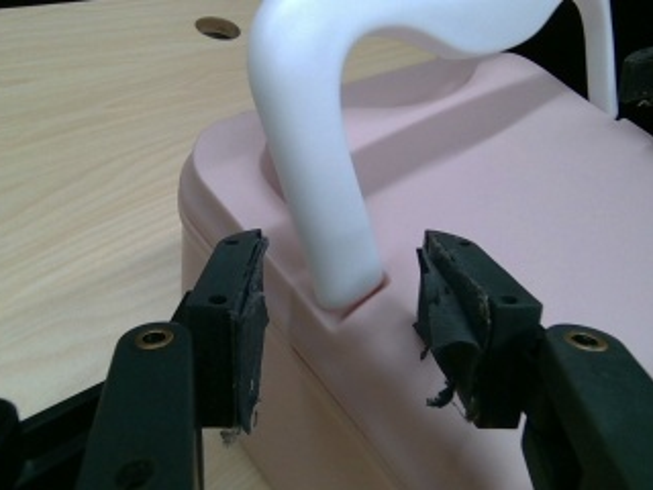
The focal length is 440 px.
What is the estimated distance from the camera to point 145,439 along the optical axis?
0.167ft

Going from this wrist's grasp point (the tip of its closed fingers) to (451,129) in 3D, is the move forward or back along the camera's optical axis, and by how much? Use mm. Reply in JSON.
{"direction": "forward", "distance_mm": 71}

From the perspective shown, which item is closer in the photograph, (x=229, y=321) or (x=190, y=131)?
(x=229, y=321)

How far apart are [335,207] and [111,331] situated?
202 millimetres

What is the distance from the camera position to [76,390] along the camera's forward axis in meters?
0.217

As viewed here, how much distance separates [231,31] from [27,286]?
37.0 cm

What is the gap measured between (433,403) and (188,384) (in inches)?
1.90

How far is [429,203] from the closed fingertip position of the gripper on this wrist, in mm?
50

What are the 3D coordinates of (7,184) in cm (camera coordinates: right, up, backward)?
(-21.1, 4.0, -27.9)

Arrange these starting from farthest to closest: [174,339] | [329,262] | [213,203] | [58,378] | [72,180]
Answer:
[72,180], [58,378], [213,203], [329,262], [174,339]

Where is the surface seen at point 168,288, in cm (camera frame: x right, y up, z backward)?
(-9.7, -2.7, -26.7)

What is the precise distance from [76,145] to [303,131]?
300 mm

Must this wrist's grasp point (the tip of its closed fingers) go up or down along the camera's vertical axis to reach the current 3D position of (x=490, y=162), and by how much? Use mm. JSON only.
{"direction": "up", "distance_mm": 39}

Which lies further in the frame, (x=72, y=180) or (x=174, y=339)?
(x=72, y=180)

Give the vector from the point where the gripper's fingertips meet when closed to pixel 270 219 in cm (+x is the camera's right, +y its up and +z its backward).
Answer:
(-1.9, 1.3, -0.1)

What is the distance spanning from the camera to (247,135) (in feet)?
0.478

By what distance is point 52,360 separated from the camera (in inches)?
8.74

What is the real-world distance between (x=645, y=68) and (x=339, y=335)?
238 mm

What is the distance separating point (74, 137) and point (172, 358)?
0.321m

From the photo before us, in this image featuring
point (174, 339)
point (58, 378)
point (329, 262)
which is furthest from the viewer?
point (58, 378)

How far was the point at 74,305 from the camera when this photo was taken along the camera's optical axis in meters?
0.243

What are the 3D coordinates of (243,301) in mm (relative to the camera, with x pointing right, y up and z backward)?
(-14, -9, -74)

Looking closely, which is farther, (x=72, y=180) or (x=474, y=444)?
(x=72, y=180)

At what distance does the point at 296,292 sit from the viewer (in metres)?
0.099

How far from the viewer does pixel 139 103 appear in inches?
14.36

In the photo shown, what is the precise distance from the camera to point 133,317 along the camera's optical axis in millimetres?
249

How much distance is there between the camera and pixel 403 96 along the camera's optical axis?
7.60 inches
